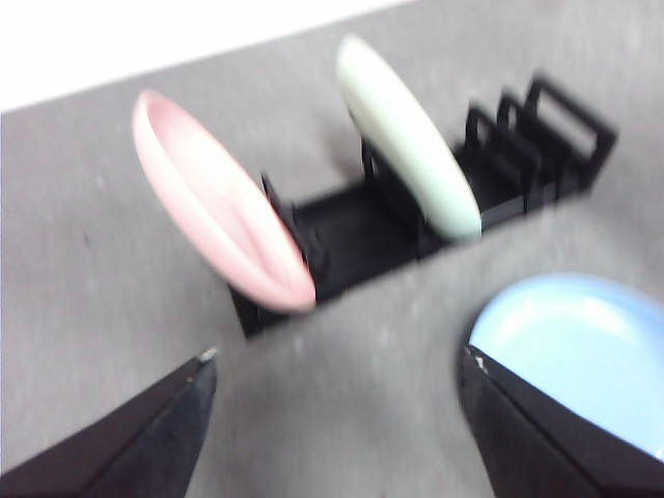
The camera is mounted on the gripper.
Operator: Direction check: does moving the blue plate at (582, 337) to the pink plate at (231, 248) mean going left or right in the image?
Robot: Left
Operator: Looking at the frame, which way is the blue plate at (582, 337) from the pink plate at (231, 248), up or down?
Robot: Down
